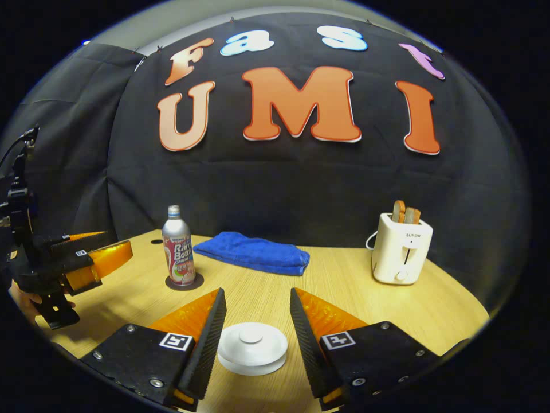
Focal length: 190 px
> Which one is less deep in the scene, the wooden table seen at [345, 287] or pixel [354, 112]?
wooden table seen at [345, 287]
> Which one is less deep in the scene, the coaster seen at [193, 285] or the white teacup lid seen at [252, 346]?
white teacup lid
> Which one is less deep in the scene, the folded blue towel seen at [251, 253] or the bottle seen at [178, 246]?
bottle
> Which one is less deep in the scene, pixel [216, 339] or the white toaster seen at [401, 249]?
pixel [216, 339]
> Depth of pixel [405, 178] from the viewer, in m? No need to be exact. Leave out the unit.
0.48
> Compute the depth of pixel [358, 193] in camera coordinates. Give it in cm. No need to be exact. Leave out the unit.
54
